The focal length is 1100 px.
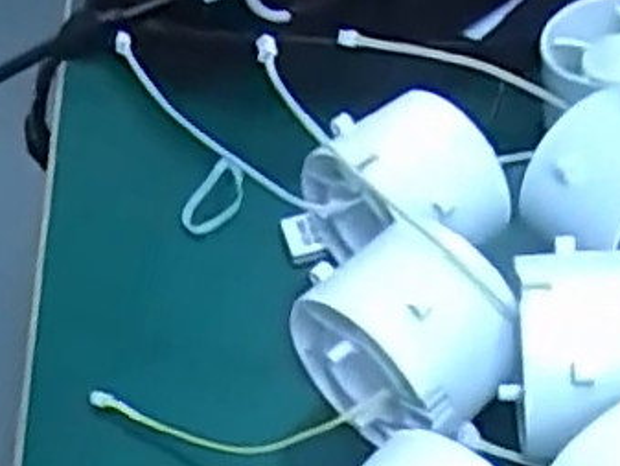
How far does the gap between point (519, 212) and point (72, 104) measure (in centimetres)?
17.6

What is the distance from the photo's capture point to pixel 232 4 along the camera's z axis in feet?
1.29

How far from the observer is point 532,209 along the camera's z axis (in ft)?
1.01

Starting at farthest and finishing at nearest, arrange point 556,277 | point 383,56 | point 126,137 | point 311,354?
point 126,137 → point 383,56 → point 311,354 → point 556,277

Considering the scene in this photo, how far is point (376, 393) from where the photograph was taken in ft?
0.86

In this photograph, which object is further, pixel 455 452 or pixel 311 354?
pixel 311 354

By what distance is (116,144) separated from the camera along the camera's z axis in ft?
1.26

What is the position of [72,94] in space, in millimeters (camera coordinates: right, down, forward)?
(-86, -50, 402)

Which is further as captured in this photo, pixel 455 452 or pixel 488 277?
pixel 488 277

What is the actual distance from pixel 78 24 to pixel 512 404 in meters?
0.24

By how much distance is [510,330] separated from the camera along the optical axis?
25.8cm

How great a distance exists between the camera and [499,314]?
0.841 feet

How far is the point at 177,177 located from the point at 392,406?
0.440 ft

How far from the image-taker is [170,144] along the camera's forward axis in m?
0.37

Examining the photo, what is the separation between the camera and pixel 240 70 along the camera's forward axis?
366mm

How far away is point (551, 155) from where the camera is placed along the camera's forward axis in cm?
29.0

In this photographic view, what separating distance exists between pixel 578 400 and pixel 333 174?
0.318 feet

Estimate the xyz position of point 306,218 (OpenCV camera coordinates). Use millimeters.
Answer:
(-1, -4, 329)

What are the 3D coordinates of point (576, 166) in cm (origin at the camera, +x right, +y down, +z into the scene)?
(7.0, -1.7, 28.7)

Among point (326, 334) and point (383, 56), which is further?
point (383, 56)

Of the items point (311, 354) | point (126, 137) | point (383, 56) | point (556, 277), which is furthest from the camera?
point (126, 137)

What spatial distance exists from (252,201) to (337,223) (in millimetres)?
34

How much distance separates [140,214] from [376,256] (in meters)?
0.12
